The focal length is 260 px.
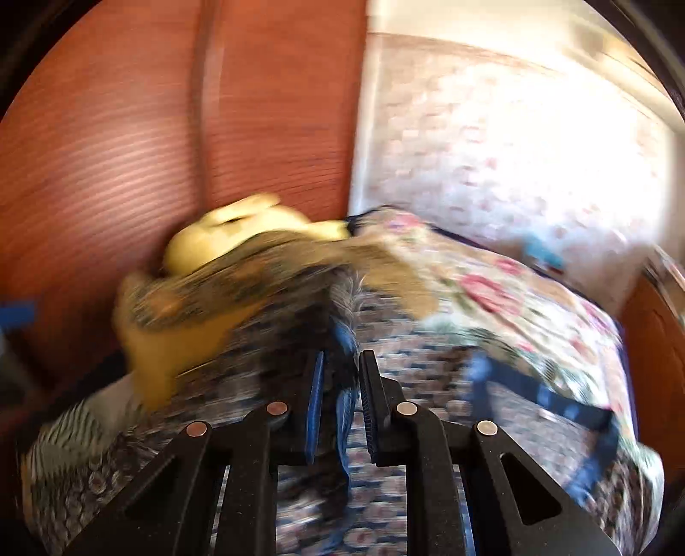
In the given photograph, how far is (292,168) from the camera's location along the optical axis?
0.918 m

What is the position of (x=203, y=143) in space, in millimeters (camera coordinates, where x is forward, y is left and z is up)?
(577, 384, 406)

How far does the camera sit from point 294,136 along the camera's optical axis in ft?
2.772

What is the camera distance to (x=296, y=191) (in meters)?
0.988

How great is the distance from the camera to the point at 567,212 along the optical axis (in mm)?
1261

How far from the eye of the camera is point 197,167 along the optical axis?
23.60 inches

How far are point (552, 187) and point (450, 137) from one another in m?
0.769

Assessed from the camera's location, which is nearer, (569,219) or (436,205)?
(569,219)

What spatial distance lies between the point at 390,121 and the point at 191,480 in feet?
6.930

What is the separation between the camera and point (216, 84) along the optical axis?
498mm

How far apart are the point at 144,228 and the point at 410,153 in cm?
175.3

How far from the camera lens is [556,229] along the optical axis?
1.358 metres

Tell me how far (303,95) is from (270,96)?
0.159 metres

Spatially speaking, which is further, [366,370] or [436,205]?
[436,205]

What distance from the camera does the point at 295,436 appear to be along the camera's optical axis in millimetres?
64

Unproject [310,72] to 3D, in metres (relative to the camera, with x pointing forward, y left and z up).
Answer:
(0.730, 0.127, 0.799)

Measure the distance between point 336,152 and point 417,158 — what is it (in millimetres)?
915

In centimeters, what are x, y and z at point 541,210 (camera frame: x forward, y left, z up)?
(137.7, -128.1, 54.4)

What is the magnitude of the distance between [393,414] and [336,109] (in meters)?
1.182

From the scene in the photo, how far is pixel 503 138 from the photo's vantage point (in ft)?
4.298

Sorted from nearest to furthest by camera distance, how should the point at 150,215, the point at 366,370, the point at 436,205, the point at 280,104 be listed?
the point at 366,370, the point at 150,215, the point at 280,104, the point at 436,205

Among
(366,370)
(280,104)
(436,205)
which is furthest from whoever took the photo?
(436,205)

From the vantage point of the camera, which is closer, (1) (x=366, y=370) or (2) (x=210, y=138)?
(1) (x=366, y=370)
